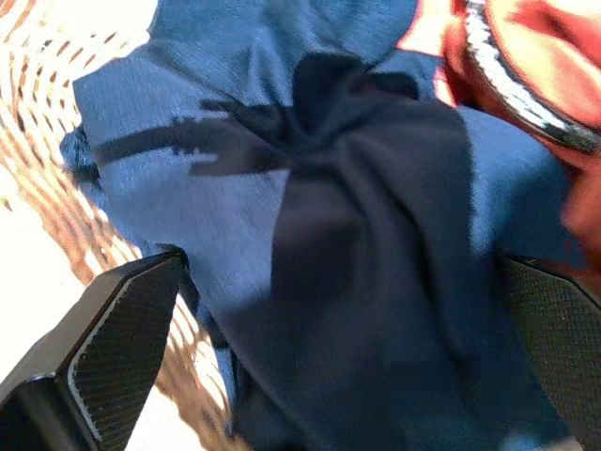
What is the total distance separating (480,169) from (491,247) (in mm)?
23

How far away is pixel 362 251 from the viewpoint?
109 millimetres

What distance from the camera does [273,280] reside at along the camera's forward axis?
0.354 feet

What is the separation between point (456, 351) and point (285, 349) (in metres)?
0.048

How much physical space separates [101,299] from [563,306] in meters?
0.099

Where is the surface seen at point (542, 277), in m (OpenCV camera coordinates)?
(0.057, 0.011, 0.085)

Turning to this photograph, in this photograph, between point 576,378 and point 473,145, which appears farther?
point 473,145

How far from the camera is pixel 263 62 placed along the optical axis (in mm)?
132

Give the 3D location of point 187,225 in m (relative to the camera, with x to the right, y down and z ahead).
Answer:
(-0.035, -0.001, 0.115)

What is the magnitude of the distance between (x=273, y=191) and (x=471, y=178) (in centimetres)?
5.9

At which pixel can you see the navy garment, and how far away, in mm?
(236,168), 118 mm

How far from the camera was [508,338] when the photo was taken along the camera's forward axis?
104 mm

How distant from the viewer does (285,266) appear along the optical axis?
0.109 metres

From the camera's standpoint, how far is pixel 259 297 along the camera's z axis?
4.22 inches

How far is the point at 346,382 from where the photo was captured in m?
0.099

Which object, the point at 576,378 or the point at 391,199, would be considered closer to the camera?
the point at 576,378

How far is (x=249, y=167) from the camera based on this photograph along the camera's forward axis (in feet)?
0.391
